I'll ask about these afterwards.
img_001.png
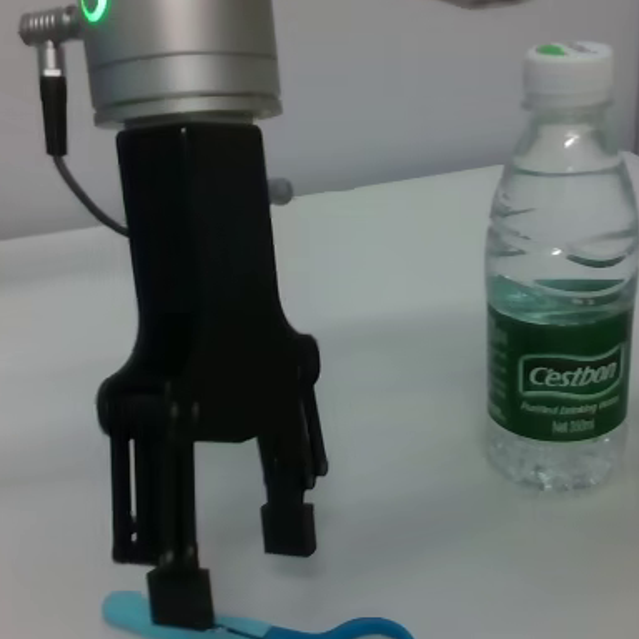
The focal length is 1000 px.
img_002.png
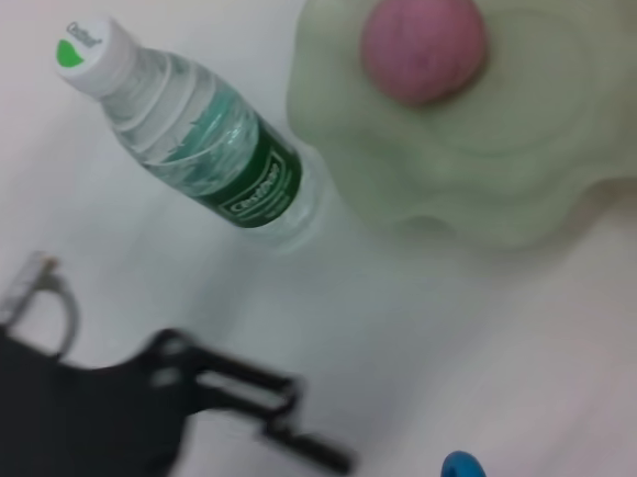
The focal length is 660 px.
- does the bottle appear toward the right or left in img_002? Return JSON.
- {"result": "left"}
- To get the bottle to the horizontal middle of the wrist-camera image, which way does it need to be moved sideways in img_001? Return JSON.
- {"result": "left"}
